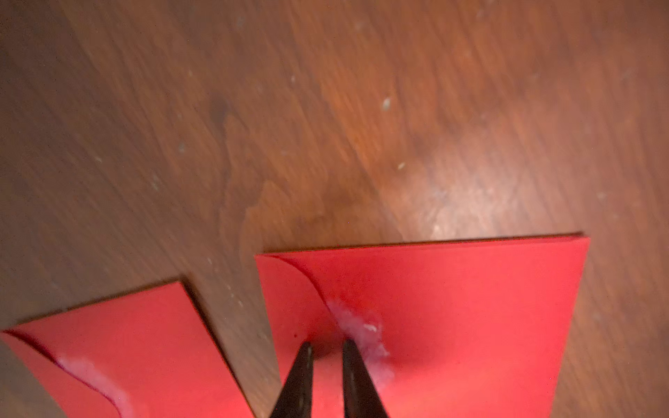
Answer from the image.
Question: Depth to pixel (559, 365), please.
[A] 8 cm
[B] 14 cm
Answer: [A] 8 cm

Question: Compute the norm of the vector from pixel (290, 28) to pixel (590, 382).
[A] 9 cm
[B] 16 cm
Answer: [B] 16 cm

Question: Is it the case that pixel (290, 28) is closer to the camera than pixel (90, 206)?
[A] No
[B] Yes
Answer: [B] Yes

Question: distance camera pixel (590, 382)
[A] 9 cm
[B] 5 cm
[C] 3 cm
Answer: [A] 9 cm

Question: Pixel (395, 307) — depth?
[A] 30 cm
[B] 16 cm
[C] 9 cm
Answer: [C] 9 cm

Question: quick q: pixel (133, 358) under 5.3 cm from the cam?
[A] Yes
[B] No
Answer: [B] No

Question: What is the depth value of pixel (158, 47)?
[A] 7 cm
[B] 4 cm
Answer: [A] 7 cm

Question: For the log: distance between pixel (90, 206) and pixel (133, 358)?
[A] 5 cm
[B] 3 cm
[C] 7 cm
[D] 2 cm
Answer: [C] 7 cm

